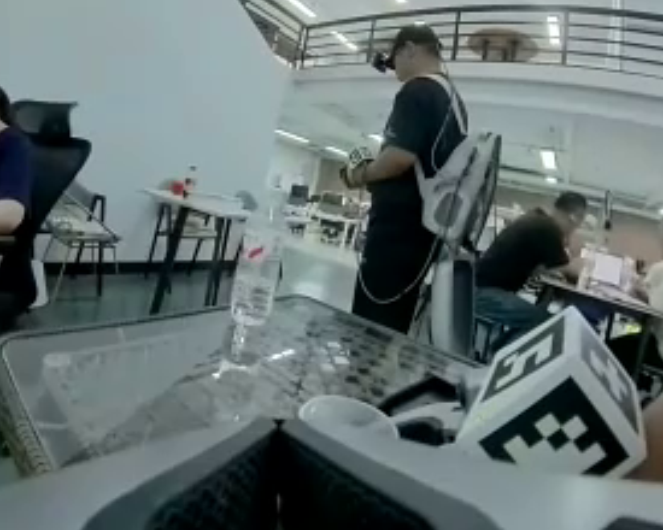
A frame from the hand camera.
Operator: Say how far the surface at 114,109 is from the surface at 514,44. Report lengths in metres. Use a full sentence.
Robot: Taking depth into account, the surface at 114,109 and the surface at 514,44 are 4.74 m apart.
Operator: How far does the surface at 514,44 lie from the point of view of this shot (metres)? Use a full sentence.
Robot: The depth at the surface at 514,44 is 4.14 m.
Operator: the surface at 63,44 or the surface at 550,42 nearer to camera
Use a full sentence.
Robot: Of the surface at 63,44 and the surface at 550,42, the lower depth value goes to the surface at 63,44.
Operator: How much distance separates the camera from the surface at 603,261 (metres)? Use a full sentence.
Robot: In camera coordinates, the surface at 603,261 has a depth of 2.01 m.
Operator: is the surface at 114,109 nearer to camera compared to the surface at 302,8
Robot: Yes
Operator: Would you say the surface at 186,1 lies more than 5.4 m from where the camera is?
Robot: No
